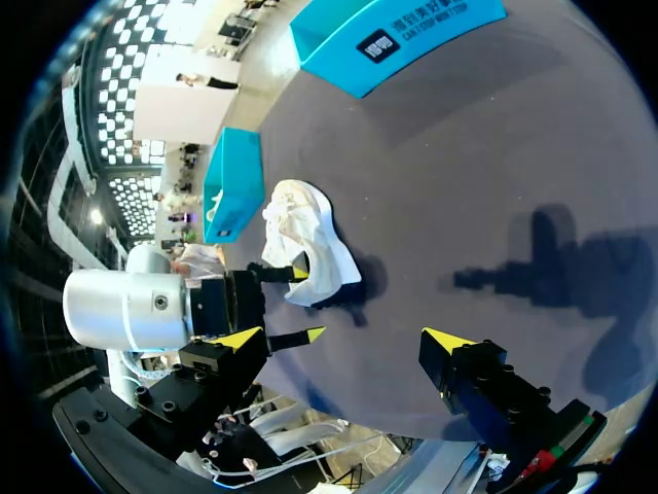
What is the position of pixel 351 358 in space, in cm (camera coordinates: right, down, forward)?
(1.5, 20.8, 39.1)

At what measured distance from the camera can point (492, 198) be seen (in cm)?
21.0

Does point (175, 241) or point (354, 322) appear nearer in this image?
point (354, 322)

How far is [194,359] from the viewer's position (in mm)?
62

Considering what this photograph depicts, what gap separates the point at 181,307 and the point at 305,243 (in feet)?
0.688

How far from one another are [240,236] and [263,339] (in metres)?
0.789

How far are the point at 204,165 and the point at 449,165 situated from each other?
7.706m

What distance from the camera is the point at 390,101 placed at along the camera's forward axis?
0.975ft

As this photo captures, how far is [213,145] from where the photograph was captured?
17.190ft

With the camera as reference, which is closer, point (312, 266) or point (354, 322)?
point (312, 266)

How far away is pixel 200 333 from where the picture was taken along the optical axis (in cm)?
19.5

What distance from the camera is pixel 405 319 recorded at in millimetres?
308

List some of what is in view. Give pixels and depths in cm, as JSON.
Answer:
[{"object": "shoe", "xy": [305, 240], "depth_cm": 34.3}]

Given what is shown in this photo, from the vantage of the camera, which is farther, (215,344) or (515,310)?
(515,310)

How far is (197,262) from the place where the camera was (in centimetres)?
147.3

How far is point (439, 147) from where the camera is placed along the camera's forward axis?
252 mm

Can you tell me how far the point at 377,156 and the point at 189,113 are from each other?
6.529 m

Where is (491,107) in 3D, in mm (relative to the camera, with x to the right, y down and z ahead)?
(196, -192, 186)
